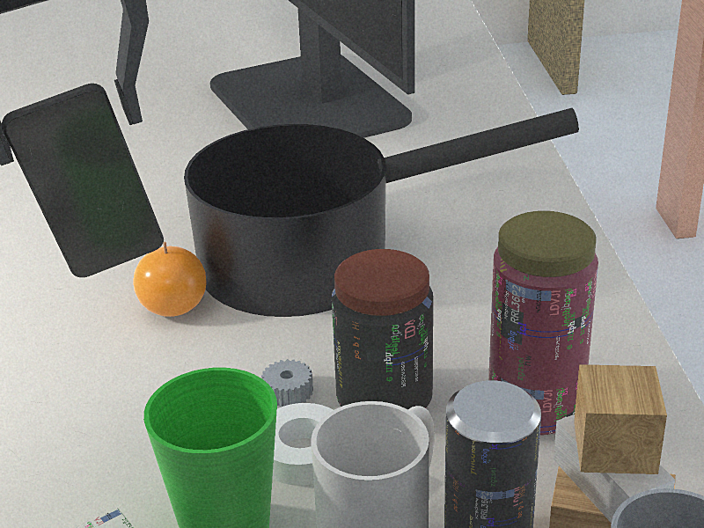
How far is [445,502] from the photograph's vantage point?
68.4 centimetres

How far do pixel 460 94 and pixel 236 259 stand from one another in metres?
0.474

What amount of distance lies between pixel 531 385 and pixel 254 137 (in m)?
0.382

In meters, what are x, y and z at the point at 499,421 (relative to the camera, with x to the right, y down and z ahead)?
(0.081, 0.087, 0.638)

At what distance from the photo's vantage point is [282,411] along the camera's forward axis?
830mm

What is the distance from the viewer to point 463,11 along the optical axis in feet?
5.041

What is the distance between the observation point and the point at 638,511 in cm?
64.9

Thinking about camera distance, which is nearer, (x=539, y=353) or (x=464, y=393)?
(x=464, y=393)

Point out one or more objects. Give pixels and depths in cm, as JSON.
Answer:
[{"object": "mug", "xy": [372, 452], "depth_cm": 72.3}, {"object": "phone", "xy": [84, 179], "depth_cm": 76.6}]

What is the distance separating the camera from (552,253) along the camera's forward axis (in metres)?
0.749

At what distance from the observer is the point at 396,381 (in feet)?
2.675

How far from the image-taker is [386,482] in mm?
650

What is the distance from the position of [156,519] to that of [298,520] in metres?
0.095

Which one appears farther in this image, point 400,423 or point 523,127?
point 523,127

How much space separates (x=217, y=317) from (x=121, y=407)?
12.9cm

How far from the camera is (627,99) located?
3164 millimetres

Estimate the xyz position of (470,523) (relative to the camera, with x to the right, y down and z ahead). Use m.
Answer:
(0.068, 0.149, 0.667)

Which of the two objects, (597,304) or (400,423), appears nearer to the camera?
(400,423)
